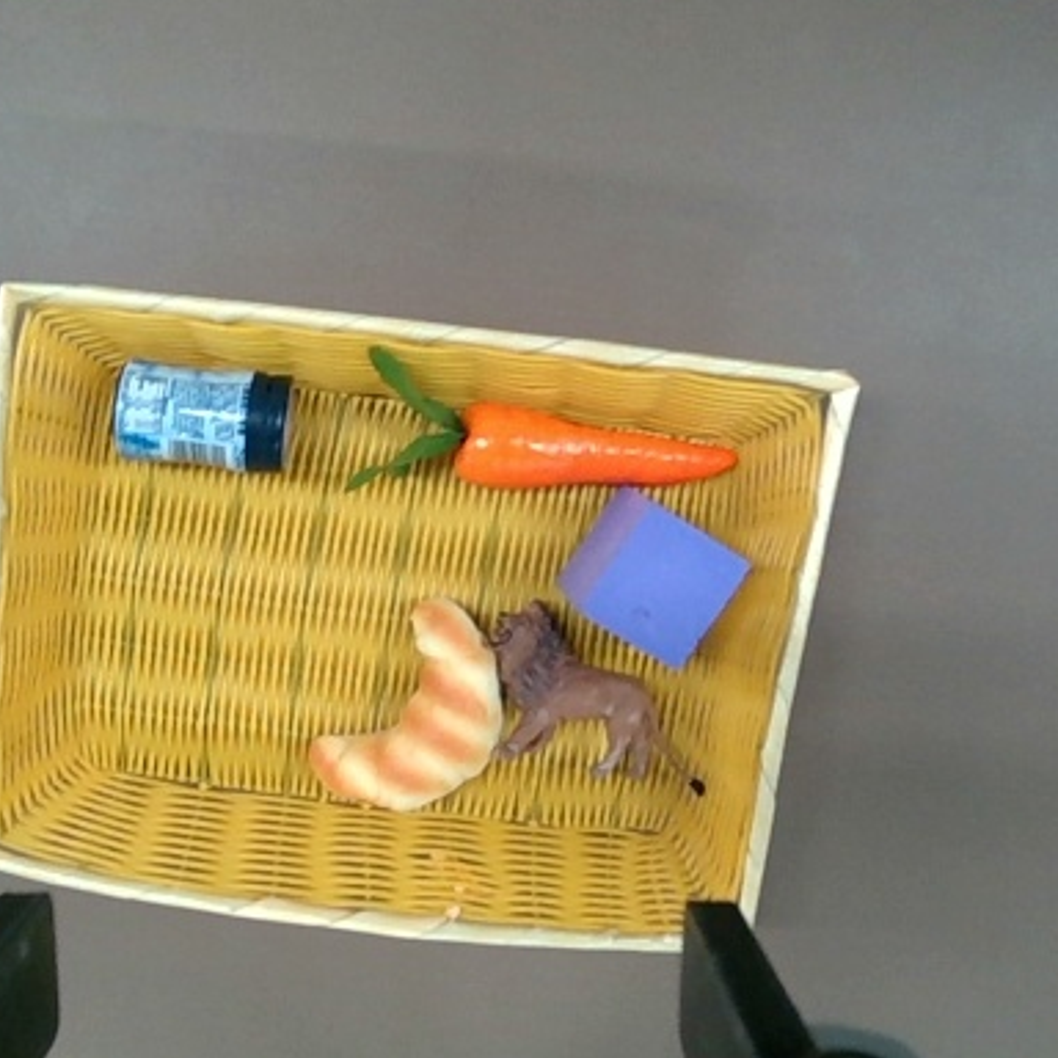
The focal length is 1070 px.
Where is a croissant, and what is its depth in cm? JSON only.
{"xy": [403, 767], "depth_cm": 53.6}
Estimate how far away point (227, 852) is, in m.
0.54
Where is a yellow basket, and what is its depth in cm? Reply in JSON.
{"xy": [183, 621], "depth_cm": 55.7}
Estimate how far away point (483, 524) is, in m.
0.55
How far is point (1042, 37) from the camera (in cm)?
52.2
